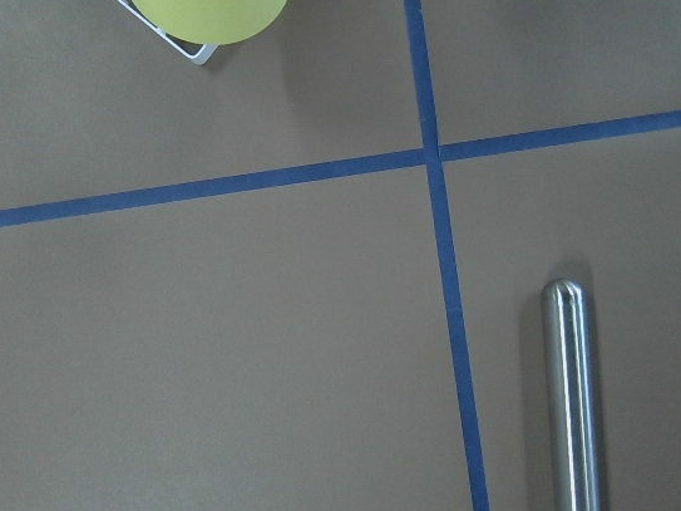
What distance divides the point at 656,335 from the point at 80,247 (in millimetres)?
351

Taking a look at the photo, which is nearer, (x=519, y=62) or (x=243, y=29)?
(x=243, y=29)

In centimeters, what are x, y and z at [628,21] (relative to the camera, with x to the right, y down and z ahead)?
(16.9, -13.7, 33.7)

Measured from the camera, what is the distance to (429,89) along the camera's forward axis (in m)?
0.344

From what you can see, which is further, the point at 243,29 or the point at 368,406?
the point at 368,406

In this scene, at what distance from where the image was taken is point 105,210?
0.356m

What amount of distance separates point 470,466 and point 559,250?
5.57 inches

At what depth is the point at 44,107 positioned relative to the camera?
0.354 metres

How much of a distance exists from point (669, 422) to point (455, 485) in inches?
5.31

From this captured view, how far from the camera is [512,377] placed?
350mm

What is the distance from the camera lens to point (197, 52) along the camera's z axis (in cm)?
34.5

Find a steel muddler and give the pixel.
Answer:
[572, 417]

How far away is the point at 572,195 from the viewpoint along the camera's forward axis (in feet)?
1.126

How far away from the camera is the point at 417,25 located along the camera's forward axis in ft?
1.121

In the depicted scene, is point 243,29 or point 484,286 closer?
point 243,29

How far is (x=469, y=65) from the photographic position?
34.2cm

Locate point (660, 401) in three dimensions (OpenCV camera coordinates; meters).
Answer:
(0.194, 0.088, 0.347)
